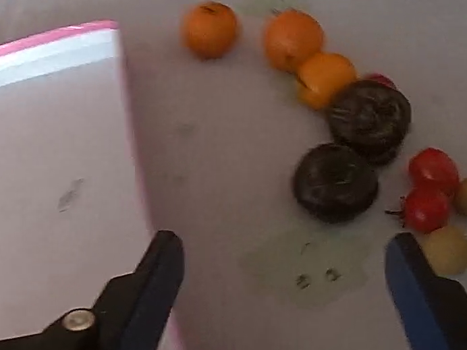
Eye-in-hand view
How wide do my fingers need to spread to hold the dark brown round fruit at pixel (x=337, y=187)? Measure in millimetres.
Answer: 45 mm, roughly.
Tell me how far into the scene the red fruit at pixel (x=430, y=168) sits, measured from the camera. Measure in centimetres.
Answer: Looks like 23.5 cm.
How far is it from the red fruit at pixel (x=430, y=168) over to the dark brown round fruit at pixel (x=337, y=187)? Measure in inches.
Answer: Estimated: 2.4 in.
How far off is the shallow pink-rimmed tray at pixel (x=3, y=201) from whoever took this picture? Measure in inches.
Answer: It's roughly 8.4 in from the lens.
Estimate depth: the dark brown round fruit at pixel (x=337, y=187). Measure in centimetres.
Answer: It's 22.1 cm away.
